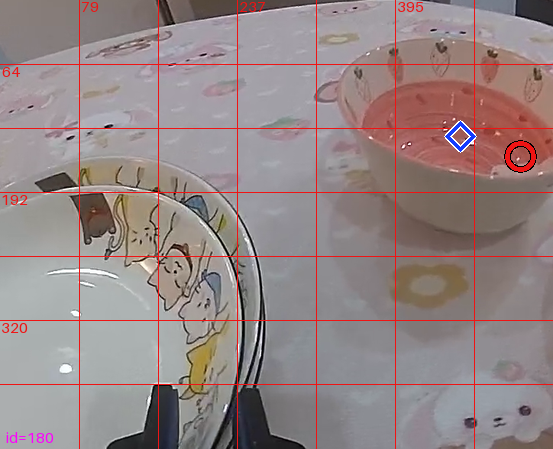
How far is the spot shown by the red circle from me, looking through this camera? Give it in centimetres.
Approx. 23.5 centimetres

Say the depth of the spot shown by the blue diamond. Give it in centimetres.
Approx. 25.8 centimetres

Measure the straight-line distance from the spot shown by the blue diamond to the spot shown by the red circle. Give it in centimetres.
Approx. 3.8 centimetres

